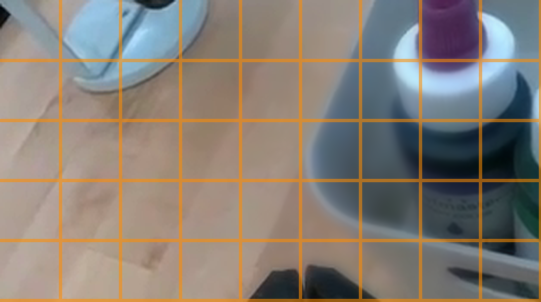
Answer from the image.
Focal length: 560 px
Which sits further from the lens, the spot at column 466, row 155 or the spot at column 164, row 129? the spot at column 164, row 129
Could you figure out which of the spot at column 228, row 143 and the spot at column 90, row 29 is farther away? the spot at column 90, row 29
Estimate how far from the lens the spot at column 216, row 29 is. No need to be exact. 337 millimetres
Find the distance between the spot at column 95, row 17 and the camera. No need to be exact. 363 millimetres
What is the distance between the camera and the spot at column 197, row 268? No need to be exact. 244 millimetres
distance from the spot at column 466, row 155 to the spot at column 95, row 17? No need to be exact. 293 millimetres
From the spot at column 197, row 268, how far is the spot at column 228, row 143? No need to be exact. 68 millimetres
